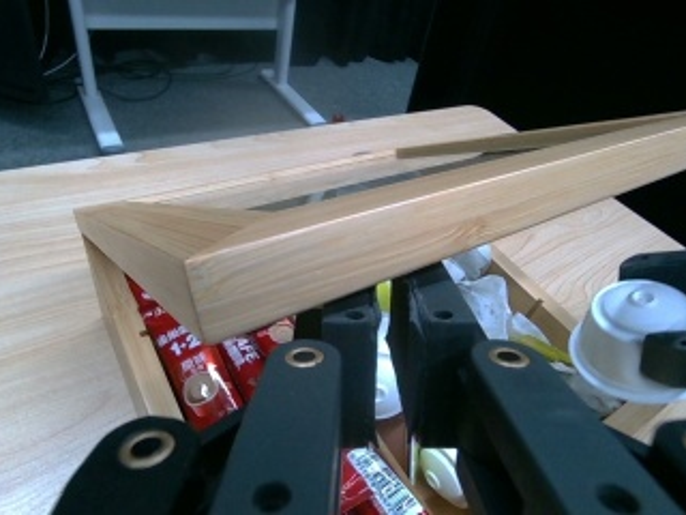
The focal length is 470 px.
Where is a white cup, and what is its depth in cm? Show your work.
Position in the image: (639, 305)
Endpoints: (630, 399), (637, 279)
Apparent size = √((637 - 630)² + (399 - 279)²) = 120 px
Physical size ≈ 5.0 cm
Distance = focal length × physical size / apparent size = 470 × 5.0 / 120 = 19.6 cm
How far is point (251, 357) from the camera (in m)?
0.213
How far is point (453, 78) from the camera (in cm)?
127.9
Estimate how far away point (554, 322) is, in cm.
26.6
